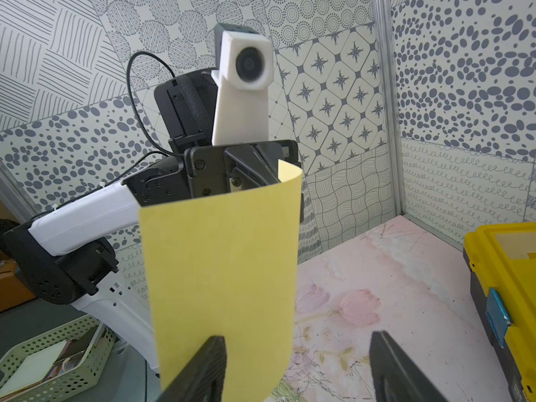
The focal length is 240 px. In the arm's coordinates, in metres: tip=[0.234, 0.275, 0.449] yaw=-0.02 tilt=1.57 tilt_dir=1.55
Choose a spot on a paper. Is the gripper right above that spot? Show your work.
Paper: at (221, 243)
Spot straight below the gripper: below the picture
Error right in the picture ~ -0.019 m
Error up in the picture ~ 0.013 m
Picture right, in the arm's axes = (cos(yaw), sin(yaw)) = (cos(-0.02), sin(-0.02)) = (1.000, -0.020)
Picture up, in the arm's axes = (-sin(yaw), cos(yaw)) = (0.020, 1.000)
Move = error right * picture right + error up * picture up = -0.019 * (1.000, -0.020) + 0.013 * (0.020, 1.000) = (-0.019, 0.013) m
Target = tip + move = (0.234, 0.275) + (-0.019, 0.013) = (0.215, 0.288) m
Length of the move = sqrt((-0.019)**2 + 0.013**2) = 0.023 m
Lined up (within 0.02 m)? 0.023 >= 0.02, so no
